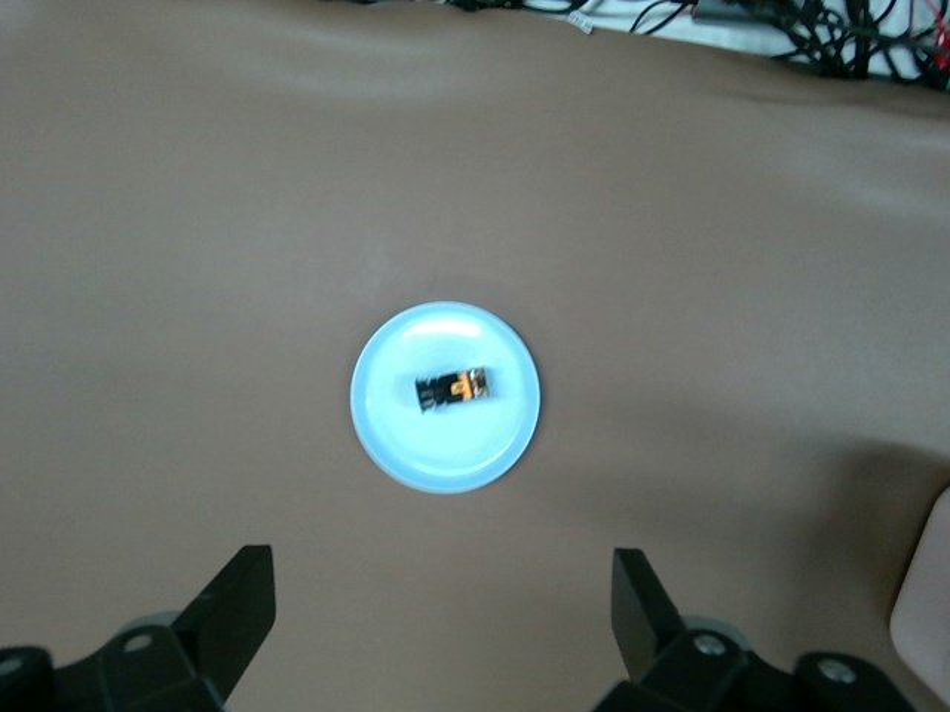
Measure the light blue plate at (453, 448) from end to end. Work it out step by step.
Actual span ≈ 18.7 cm
Edges: (445, 303), (445, 493)
Apparent span = 493 - 303 = 190 px
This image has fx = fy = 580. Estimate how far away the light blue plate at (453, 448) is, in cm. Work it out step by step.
Depth = focal length * actual span / apparent span = 580 * 18.7 / 190 = 57.1 cm
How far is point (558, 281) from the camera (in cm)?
56.5
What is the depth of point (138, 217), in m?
0.603
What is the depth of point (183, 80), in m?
0.594
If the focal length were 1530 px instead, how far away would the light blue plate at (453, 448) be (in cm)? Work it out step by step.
Depth = focal length * actual span / apparent span = 1530 * 18.7 / 190 = 150.6 cm
